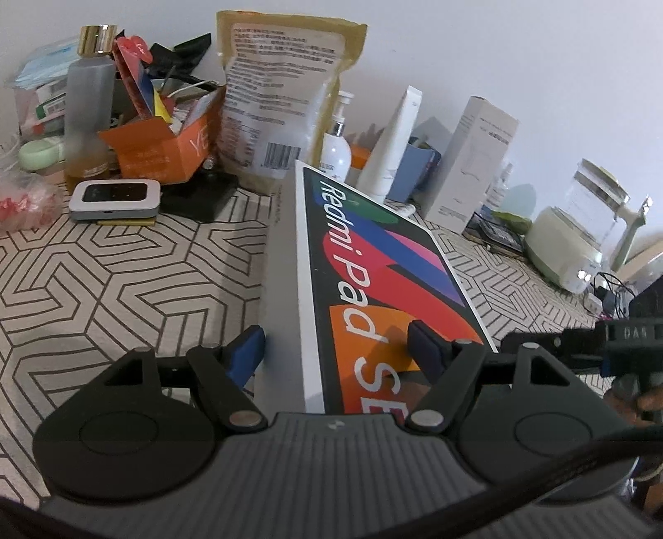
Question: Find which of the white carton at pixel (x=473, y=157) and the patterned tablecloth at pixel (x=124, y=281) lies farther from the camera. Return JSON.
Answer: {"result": "white carton"}

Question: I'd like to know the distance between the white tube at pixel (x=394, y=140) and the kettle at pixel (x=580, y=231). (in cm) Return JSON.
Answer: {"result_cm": 37.9}

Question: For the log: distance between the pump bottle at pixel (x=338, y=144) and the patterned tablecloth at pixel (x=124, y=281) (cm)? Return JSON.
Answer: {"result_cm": 29.7}

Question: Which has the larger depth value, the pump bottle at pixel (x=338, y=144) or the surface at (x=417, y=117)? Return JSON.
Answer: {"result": "surface at (x=417, y=117)"}

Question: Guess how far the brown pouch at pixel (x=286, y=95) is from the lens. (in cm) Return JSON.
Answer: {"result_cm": 30.2}

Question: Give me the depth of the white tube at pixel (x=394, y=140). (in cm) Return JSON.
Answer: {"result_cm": 37.1}

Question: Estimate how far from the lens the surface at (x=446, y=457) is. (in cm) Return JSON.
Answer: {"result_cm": 4.7}

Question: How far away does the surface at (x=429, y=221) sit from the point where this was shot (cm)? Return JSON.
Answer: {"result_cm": 48.1}

